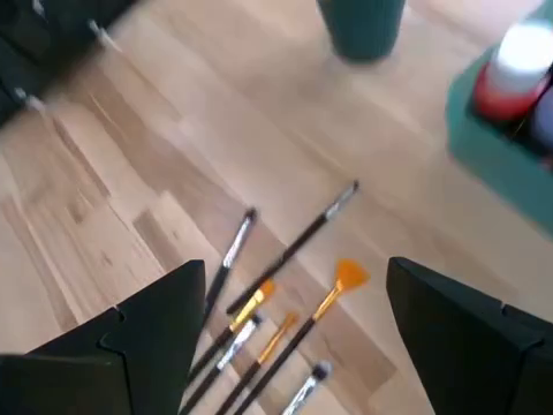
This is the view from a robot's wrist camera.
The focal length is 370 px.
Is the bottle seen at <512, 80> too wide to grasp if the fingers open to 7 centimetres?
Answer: Nope
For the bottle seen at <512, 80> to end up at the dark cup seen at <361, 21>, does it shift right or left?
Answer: left
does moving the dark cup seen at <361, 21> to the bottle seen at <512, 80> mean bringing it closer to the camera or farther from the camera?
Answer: closer
